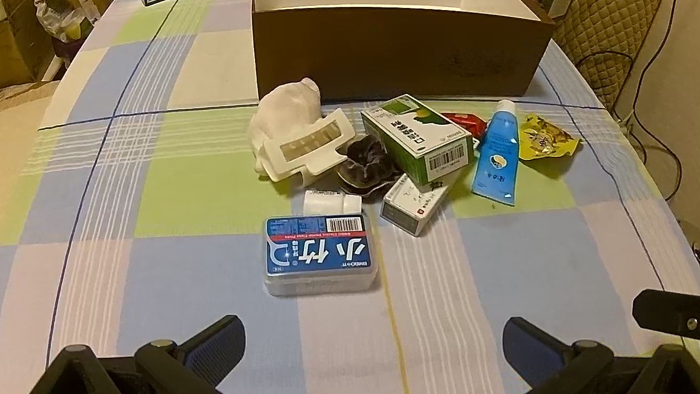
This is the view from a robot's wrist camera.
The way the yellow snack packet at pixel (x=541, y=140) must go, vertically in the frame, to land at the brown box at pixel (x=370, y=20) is up.
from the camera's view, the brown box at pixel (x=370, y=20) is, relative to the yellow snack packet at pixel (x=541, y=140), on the left.
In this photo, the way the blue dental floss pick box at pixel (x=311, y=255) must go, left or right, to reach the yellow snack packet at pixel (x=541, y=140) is right.
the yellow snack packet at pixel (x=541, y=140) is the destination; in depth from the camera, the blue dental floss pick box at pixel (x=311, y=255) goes farther
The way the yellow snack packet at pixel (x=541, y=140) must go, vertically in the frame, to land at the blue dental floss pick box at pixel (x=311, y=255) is down.
